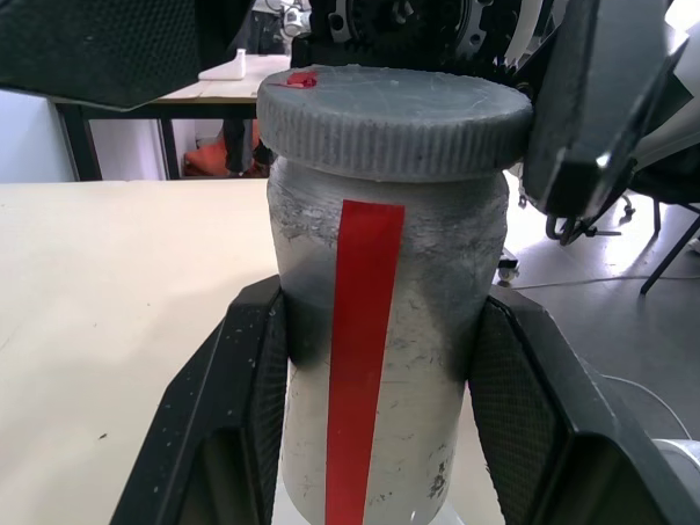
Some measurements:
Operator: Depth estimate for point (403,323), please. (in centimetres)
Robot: 7.5 centimetres.
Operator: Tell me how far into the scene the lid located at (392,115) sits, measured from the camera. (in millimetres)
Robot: Around 61 millimetres.
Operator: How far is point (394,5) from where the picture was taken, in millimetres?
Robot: 99 millimetres from the camera.
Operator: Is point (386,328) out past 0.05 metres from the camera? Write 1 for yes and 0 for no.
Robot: 1
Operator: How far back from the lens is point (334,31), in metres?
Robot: 0.103 metres from the camera.
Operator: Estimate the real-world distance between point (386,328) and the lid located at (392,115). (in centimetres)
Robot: Roughly 3.4 centimetres in a straight line.
